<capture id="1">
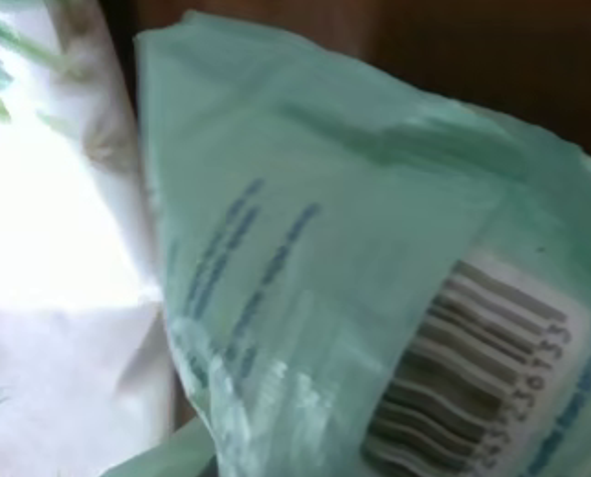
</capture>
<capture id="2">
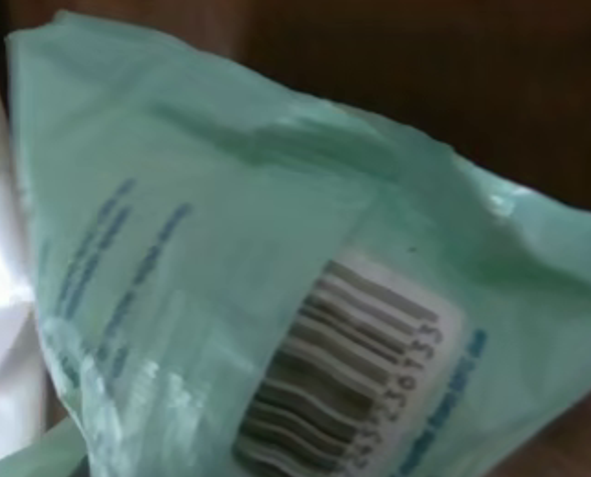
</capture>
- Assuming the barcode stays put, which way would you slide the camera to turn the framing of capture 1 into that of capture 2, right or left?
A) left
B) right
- B)
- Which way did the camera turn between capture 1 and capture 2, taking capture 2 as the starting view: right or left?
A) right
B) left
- B)
